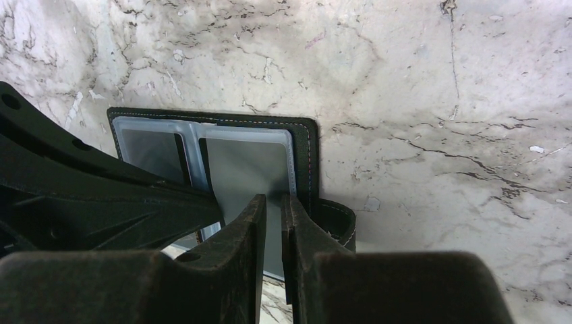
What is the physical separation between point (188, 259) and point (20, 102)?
12.9cm

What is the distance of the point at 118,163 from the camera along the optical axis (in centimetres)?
15.6

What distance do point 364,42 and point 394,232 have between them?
8.5cm

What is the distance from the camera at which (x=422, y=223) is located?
5.03 inches

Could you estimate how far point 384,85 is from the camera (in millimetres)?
115

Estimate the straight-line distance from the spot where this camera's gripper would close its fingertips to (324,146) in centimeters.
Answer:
3.7

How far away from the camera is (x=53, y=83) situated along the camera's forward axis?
23.8 cm

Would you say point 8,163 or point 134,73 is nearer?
point 8,163

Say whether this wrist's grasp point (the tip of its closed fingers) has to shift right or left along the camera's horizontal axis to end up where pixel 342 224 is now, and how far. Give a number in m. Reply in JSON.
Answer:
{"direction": "right", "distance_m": 0.033}

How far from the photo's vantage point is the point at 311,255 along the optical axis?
73mm

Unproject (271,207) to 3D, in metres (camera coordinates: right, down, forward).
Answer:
(-0.009, 0.024, 0.163)

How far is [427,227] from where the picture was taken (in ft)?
0.417

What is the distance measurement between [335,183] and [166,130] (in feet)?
0.345

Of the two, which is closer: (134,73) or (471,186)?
(471,186)

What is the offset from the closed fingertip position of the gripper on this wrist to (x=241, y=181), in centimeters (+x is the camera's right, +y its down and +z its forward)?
(-1.9, -0.9, 1.6)

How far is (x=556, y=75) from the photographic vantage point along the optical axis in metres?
0.090

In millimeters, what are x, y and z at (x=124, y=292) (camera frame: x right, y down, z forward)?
(-17, 14, 31)

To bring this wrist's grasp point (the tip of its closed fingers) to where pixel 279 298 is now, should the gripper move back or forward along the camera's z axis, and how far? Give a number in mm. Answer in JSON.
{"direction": "forward", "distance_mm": 45}

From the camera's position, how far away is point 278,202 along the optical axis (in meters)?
0.158

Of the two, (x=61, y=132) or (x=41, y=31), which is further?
(x=41, y=31)

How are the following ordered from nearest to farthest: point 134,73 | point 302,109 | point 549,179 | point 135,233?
1. point 549,179
2. point 302,109
3. point 135,233
4. point 134,73

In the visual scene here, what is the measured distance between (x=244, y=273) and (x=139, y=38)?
16.3cm

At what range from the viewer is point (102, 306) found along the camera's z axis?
0.030 m

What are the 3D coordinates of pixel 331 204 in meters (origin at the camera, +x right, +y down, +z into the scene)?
(0.021, 0.020, 0.145)

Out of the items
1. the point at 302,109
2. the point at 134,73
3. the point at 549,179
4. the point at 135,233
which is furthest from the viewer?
the point at 134,73

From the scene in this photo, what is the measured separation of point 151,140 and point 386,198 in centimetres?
14.6

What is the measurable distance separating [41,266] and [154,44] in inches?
6.50
